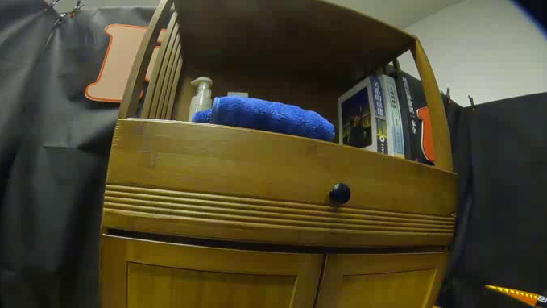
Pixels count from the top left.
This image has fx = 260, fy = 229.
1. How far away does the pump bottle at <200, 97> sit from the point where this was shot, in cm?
54.8 centimeters.
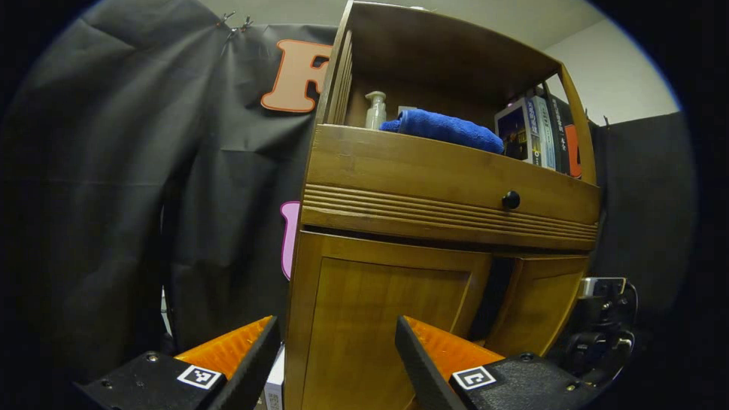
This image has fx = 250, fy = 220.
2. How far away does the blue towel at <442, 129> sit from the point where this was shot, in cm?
32.6 centimeters.
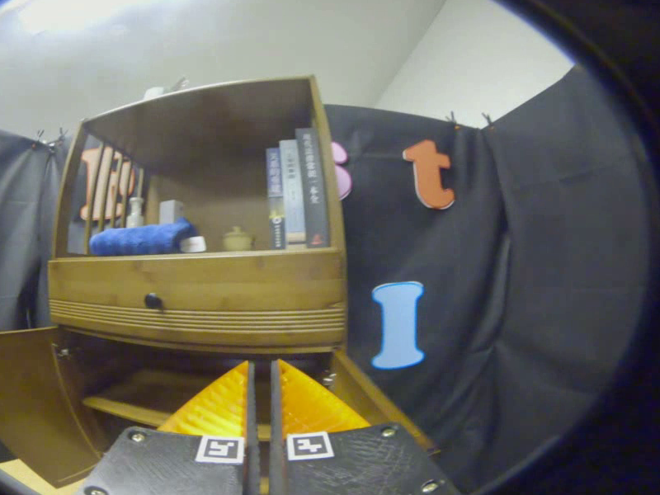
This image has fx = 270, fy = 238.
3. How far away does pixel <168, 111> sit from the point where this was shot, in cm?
46.7 centimeters.
